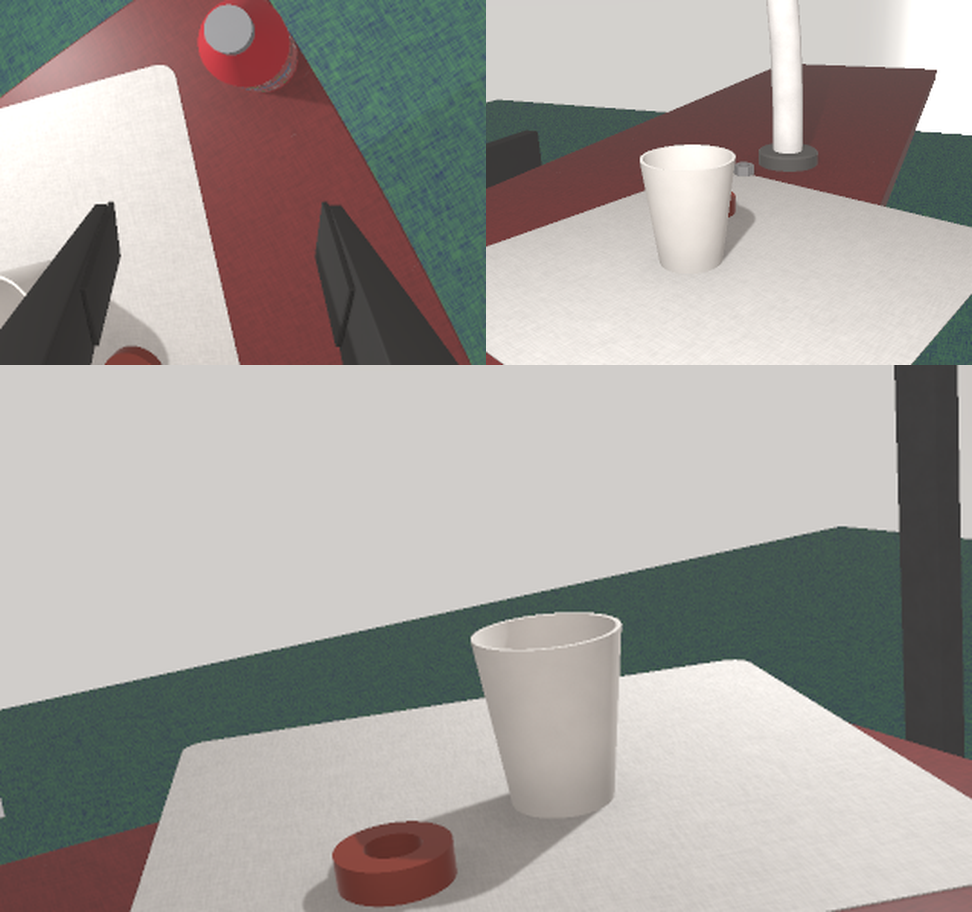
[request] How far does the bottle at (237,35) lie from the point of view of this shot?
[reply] Approx. 30.1 cm
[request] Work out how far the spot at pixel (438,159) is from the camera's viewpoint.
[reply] Approx. 132.3 cm
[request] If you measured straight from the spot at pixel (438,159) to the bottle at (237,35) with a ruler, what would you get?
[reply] Approx. 115.2 cm
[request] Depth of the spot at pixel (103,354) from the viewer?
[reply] Approx. 54.4 cm
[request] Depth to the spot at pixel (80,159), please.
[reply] Approx. 51.7 cm
